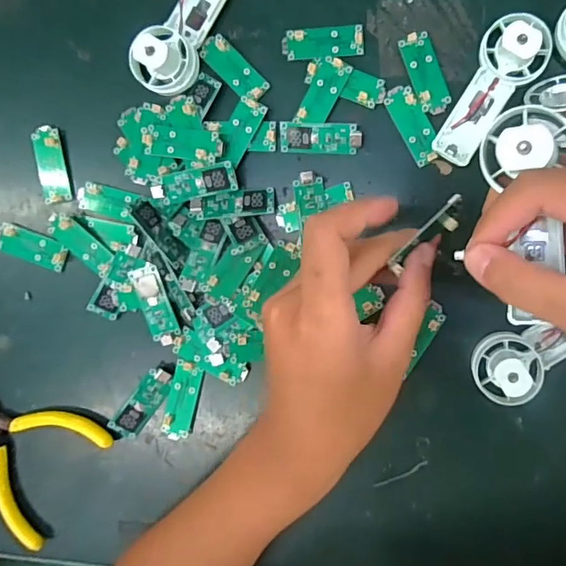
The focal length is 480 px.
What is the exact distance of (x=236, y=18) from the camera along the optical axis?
0.31 m

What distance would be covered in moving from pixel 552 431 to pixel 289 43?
0.29 m

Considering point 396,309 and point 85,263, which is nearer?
point 396,309

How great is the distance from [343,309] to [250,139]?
15.7cm

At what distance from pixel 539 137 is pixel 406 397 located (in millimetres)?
187

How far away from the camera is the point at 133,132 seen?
0.32 meters

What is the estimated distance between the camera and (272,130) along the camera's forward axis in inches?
11.96

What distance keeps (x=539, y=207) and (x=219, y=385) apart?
23.6 centimetres

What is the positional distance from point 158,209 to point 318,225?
0.16 m

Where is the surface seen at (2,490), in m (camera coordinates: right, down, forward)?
(-0.177, 0.132, 0.371)

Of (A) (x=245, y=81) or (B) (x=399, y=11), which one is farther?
(A) (x=245, y=81)

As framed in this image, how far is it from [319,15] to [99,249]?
0.690 feet

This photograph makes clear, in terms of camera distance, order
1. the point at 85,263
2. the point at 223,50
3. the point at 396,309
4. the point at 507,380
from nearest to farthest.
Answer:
1. the point at 396,309
2. the point at 507,380
3. the point at 223,50
4. the point at 85,263

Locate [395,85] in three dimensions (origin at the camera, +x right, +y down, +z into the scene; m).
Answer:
(0.070, -0.123, 0.280)

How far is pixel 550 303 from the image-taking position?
17.2 centimetres

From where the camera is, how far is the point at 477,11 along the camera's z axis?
264 millimetres

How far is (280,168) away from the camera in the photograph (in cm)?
31.0

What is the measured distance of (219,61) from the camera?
307 mm

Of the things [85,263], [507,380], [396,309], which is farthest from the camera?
[85,263]

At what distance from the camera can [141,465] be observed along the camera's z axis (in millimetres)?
356

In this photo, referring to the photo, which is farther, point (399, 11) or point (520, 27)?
point (399, 11)

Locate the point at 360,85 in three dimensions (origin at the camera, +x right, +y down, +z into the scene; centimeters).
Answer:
(4.8, -12.4, 28.5)

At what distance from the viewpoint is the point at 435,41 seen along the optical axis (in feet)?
0.90
